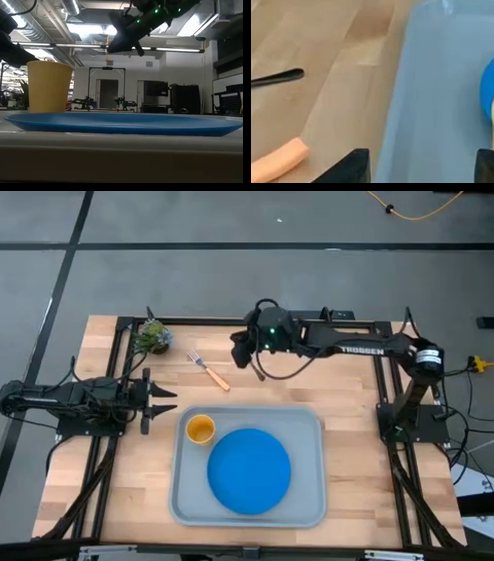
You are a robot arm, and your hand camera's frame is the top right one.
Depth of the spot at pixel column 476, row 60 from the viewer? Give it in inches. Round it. 17
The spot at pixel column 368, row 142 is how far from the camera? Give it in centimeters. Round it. 32
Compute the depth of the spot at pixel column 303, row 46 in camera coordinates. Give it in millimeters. 456
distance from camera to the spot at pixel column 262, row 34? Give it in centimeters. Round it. 49
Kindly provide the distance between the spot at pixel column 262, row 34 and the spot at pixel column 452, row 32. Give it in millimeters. 227
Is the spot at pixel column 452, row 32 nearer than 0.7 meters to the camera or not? Yes.
